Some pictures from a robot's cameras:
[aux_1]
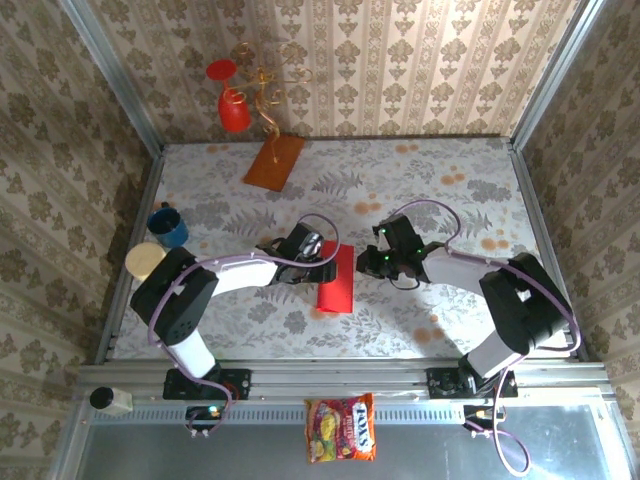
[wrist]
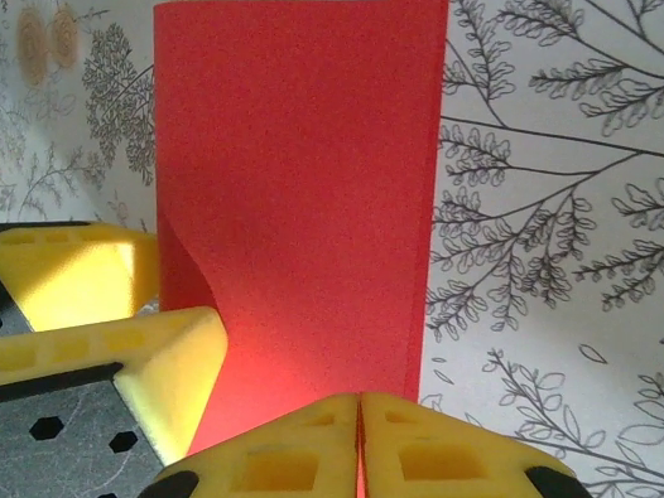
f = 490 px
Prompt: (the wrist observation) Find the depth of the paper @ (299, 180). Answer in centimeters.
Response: I'd say 13.5 centimeters.

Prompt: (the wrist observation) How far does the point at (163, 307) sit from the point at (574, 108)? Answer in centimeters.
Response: Around 13.2 centimeters.

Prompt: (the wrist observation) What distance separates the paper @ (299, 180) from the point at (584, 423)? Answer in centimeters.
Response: They're about 9.0 centimeters apart.

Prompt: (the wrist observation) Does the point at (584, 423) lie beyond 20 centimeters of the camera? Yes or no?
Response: No.

